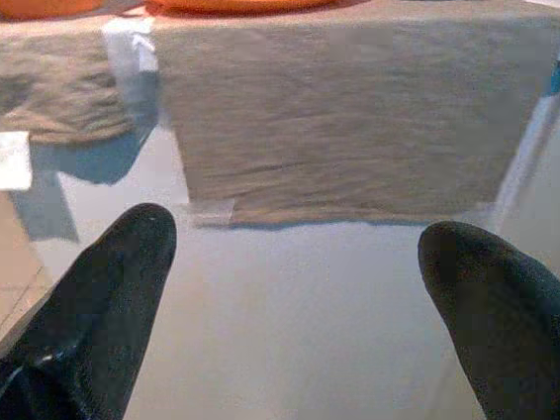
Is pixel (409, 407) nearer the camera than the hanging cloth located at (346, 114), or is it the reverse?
The hanging cloth located at (346, 114) is nearer the lens.
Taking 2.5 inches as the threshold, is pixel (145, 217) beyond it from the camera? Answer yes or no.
yes
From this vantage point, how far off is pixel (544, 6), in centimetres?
Around 30.4 centimetres.
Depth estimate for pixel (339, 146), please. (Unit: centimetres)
Close to 36.4 centimetres.
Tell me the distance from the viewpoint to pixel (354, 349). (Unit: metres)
About 0.572 metres from the camera.
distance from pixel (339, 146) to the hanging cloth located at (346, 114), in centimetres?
They're about 3.2 centimetres apart.
